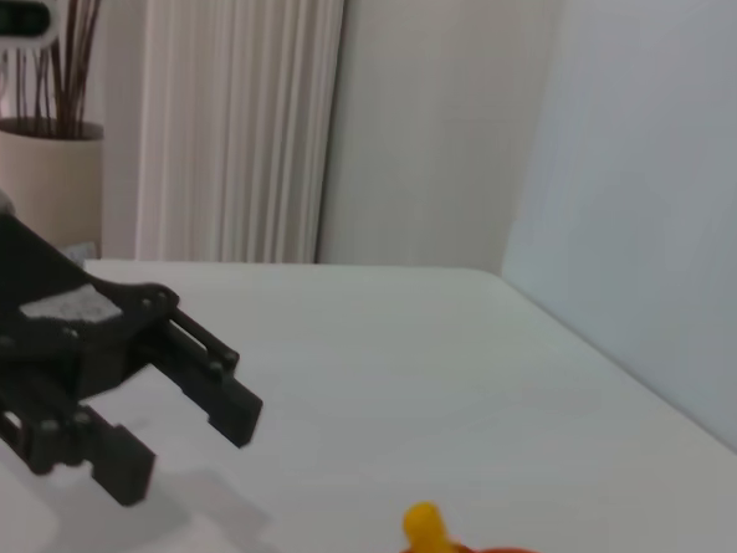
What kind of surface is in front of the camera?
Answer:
It is a smooth, plain white tabletop.
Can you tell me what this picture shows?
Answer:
A black robotic gripper reaches over a white surface, with a yellow and orange-red item partly visible at the bottom edge and a pot of thin stems and a pale curtain in the background.
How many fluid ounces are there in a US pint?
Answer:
16 US fluid ounces
I need the actual distance from the point at x=87, y=191 to the potted plant near x=42, y=150, not the on-screen one. Reply in plain English.
Answer:
Taking depth into account, the point at x=87, y=191 and the potted plant near x=42, y=150 are 0.149 m apart.
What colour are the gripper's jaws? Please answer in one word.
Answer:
Black
How much deeper does the point at x=87, y=191 sit in the image than the point at x=675, y=378? Reply in plain English.
Answer:
The distance from the camera to the point at x=87, y=191 exceeds that to the point at x=675, y=378 by 1.517 m.
